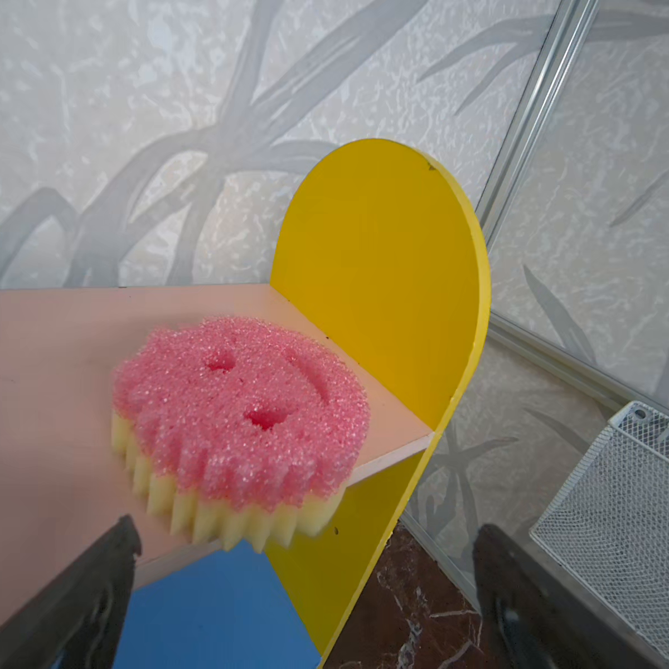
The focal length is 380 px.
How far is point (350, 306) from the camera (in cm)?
27.9
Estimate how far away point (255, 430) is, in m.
0.13
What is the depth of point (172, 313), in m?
0.27
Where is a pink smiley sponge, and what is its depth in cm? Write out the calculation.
Location: (240, 407)
Endpoints: (113, 393), (351, 472)
Size in the image = √((351 − 113)² + (472 − 393)²) = 251 px
True size ≈ 9.3 cm
Depth = focal length × true size / size in the image = 380 × 9.3 / 251 = 14.1 cm
